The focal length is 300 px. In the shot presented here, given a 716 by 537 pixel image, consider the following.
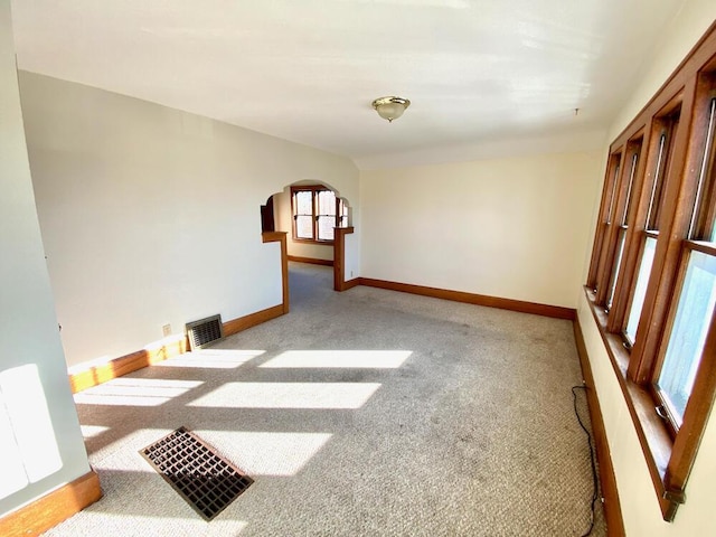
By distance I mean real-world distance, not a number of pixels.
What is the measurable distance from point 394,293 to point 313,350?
238cm

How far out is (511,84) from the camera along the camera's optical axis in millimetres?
2051

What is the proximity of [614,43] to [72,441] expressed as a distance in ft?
10.7

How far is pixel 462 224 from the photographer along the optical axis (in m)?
4.54

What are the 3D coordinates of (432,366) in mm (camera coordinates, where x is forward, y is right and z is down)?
(2758, 682, 897)

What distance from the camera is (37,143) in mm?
2010

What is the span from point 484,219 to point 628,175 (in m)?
2.00

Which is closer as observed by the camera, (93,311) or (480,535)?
(480,535)

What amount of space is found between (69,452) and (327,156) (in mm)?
4108

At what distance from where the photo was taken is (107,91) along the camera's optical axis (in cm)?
227

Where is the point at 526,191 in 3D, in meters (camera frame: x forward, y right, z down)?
(3.99, 2.23, -1.02)

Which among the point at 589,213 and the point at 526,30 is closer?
the point at 526,30

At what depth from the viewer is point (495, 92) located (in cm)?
219

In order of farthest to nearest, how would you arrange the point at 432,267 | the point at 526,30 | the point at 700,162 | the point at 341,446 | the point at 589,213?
the point at 432,267
the point at 589,213
the point at 341,446
the point at 526,30
the point at 700,162

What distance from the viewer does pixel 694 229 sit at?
3.87ft

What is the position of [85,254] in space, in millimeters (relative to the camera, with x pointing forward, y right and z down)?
(2277, -2062, -106)

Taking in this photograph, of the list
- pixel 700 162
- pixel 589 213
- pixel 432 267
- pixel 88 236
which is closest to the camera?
pixel 700 162

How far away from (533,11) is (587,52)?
1.94 ft

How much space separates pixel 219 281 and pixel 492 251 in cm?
364

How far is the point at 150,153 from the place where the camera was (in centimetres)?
255

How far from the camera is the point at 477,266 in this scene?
4508mm

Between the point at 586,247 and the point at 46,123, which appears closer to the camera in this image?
the point at 46,123

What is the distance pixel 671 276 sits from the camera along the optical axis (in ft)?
4.06
